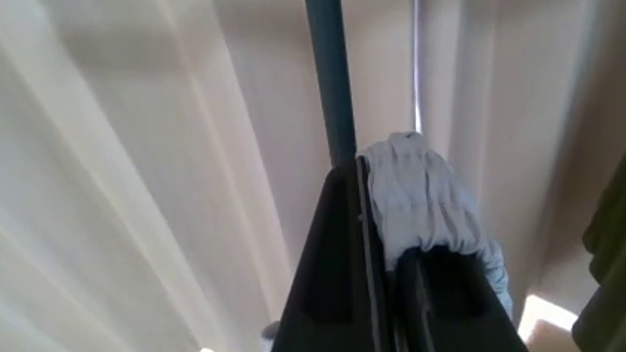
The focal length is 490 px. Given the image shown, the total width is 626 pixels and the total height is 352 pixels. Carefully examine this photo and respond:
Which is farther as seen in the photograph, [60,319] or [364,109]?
[60,319]

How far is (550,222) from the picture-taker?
0.81 m

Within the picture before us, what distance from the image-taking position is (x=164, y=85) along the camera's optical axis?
22.39 inches

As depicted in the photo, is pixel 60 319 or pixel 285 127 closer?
pixel 285 127

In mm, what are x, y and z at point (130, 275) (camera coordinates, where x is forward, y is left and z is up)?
(842, 314, -172)

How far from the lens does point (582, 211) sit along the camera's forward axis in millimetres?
778

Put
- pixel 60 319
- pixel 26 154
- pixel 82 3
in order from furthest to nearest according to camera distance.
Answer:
pixel 60 319, pixel 26 154, pixel 82 3

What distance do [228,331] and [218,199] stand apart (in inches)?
17.00

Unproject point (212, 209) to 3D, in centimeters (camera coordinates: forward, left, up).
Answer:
(72.8, 14.9, -5.1)

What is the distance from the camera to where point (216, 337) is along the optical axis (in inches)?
41.48

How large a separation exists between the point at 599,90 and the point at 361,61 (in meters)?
0.32

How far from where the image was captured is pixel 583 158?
2.271ft

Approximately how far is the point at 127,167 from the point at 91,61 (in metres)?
0.16

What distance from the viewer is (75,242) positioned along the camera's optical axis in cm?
76.9

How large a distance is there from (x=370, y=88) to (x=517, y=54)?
177 millimetres

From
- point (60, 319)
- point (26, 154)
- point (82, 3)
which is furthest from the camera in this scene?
point (60, 319)

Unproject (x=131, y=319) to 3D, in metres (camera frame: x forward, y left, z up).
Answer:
(0.956, 0.355, -0.284)

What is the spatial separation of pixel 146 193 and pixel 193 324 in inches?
16.19

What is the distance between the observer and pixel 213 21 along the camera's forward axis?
0.52 metres

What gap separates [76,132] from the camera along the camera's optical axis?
2.013 ft

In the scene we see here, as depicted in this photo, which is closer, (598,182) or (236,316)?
(598,182)

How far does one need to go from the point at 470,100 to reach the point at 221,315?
0.64 meters

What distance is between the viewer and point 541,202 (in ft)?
2.46
